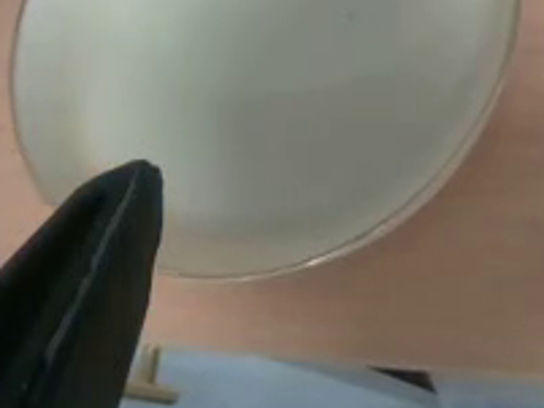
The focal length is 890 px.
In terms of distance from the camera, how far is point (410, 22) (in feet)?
0.81

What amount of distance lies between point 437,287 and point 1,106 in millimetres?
157

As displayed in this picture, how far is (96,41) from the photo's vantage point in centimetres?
27.4

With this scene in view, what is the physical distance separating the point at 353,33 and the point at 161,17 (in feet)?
0.20

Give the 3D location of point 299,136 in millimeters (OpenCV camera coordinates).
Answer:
(8, -19, 251)

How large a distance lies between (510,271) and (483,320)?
0.56 inches

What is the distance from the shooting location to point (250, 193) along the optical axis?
0.822 ft

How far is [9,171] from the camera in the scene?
0.29 m

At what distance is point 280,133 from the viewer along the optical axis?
25.4 centimetres

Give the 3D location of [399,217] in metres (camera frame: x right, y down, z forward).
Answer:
(0.031, 0.003, 0.210)

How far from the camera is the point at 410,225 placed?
0.769 feet

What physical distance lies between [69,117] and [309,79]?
0.07m

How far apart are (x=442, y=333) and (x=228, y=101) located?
0.09 m

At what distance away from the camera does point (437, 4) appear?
242 mm

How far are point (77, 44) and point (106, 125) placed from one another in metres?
0.03

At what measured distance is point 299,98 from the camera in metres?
0.26

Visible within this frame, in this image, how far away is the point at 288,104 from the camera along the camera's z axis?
10.08 inches

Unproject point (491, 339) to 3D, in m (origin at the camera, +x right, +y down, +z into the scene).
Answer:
(0.056, 0.034, 0.219)
